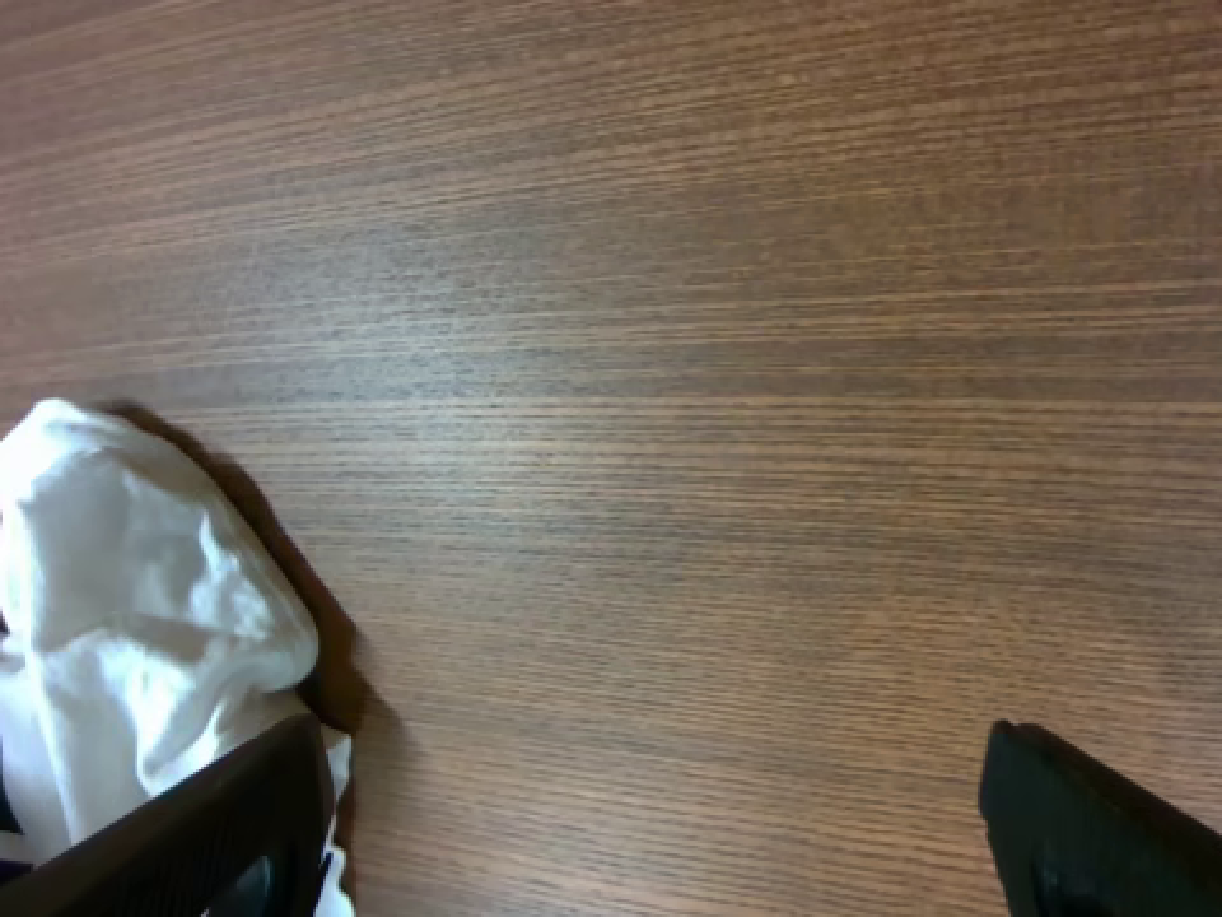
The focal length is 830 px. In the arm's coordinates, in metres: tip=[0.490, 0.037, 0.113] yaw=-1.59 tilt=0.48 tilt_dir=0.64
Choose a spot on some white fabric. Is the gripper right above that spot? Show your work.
White fabric: pixel (148, 666)
Going straight down, the gripper lands at: (820, 567)
Error right in the picture ~ -0.197 m
Error up in the picture ~ -0.038 m
Picture right, in the arm's axes = (cos(yaw), sin(yaw)) = (cos(-1.59), sin(-1.59)) = (-0.019, -1.000)
Picture up, in the arm's axes = (-sin(yaw), cos(yaw)) = (1.000, -0.019)
Move = error right * picture right + error up * picture up = -0.197 * (-0.019, -1.000) + (-0.038) * (1.000, -0.019) = (-0.034, 0.198) m
New position = tip + move = (0.490, 0.037) + (-0.034, 0.198) = (0.456, 0.235) m
Length of the move = sqrt((-0.034)**2 + 0.198**2) = 0.201 m
Lined up (within 0.02 m)? 0.201 >= 0.02, so no
